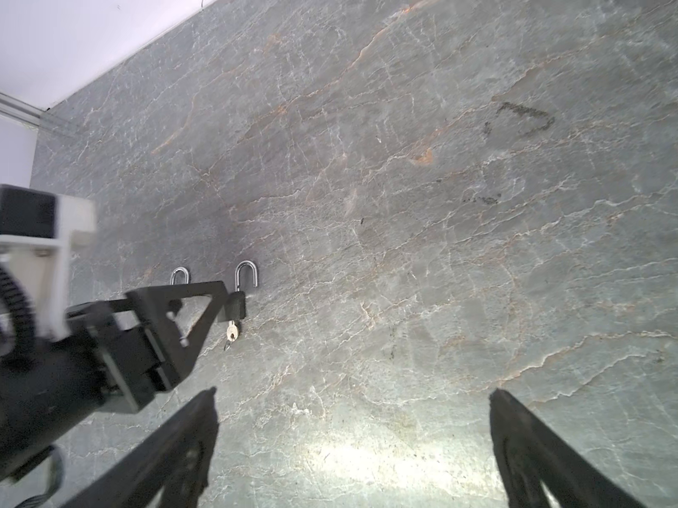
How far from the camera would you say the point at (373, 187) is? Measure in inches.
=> 10.5
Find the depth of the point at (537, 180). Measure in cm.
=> 20.7
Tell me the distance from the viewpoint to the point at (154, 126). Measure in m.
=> 0.443
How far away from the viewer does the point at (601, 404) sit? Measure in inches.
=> 7.0
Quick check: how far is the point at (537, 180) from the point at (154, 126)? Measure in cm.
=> 50.7
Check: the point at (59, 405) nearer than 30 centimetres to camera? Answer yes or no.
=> yes
